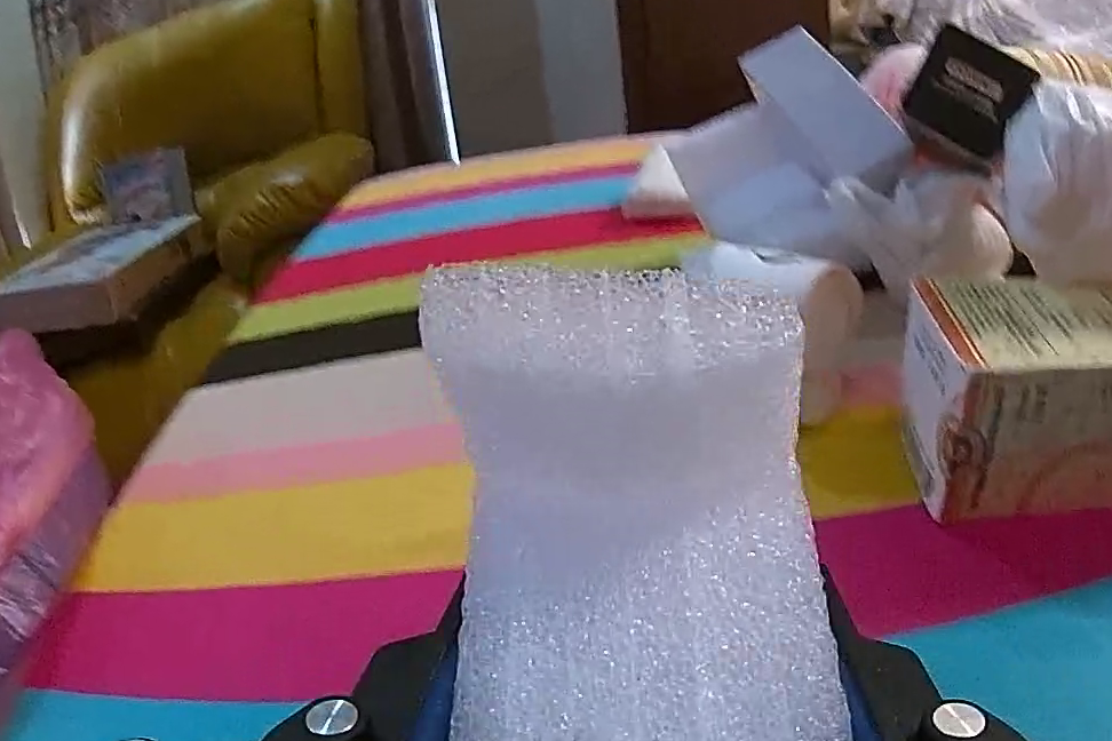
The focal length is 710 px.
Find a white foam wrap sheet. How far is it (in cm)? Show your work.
Location: (633, 457)
Endpoints: (465, 621), (823, 601)
Size in the image = sqrt((823 - 465)^2 + (621 - 601)^2) = 359 px
True size: about 4.6 cm
Distance = focal length * true size / size in the image = 710 * 4.6 / 359 = 9.1 cm
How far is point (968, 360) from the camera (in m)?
0.156
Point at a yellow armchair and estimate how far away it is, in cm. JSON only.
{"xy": [187, 114], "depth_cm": 116.5}
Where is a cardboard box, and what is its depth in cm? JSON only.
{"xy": [1070, 400], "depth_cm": 15.6}
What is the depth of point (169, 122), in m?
1.158
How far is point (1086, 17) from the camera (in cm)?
145.7
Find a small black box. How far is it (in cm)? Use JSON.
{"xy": [973, 97], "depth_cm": 19.5}
